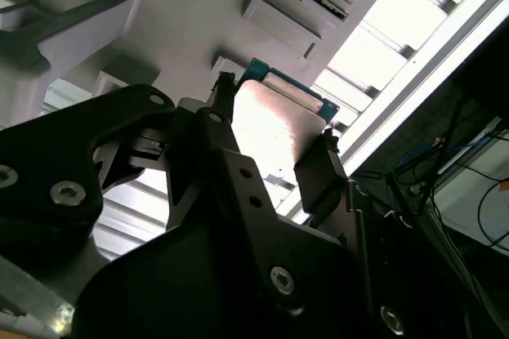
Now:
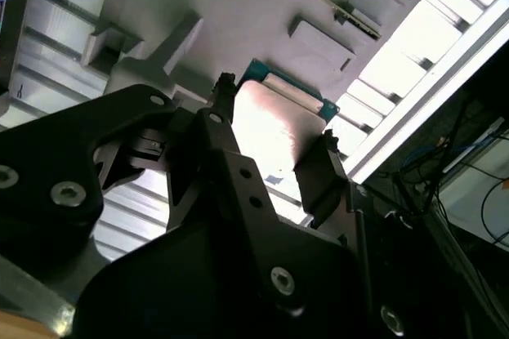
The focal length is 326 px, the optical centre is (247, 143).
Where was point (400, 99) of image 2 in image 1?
[378, 92]
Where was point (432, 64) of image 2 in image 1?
[414, 52]
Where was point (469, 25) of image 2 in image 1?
[455, 5]
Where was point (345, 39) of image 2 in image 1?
[308, 20]
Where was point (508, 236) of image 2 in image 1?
[505, 239]
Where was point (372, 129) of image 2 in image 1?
[346, 127]
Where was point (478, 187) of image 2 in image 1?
[474, 189]
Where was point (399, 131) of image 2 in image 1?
[377, 129]
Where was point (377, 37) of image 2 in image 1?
[343, 17]
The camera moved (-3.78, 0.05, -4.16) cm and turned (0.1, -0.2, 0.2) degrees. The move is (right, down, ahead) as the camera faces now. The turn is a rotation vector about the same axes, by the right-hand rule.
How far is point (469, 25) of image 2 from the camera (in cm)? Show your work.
Match in image 1: (455, 5)
Lens distortion: small
With the camera's turn undone = (455, 5) rotated by (-0.1, 0.2, -0.2) degrees = (456, 5)
Shift in y = 5 − 25 = -20 px
Pixels from centre = 5 − 143 = -138 px
Depth = (focal length × move down − pixels from centre × move ahead) ÷ shift = (326 × 0.05 − (-138) × (-4.16)) ÷ (-20) = (16.3 − 574.08) ÷ (-20) = -557.78 ÷ (-20) = 27.9 cm
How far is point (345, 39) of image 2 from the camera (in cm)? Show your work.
Match in image 1: (308, 20)
Lens distortion: small
With the camera's turn undone = (308, 20) rotated by (-0.1, 0.2, -0.2) degrees = (309, 20)
Shift in x = 309 − 345 = -36 px
Pixels from centre = 309 − 247 = 62 px
Depth = (focal length × move right − pixels from centre × move ahead) ÷ shift = (326 × (-3.78) − 62 × (-4.16)) ÷ (-36) = (-1232.28 − (-257.92)) ÷ (-36) = -974.36 ÷ (-36) = 27.1 cm
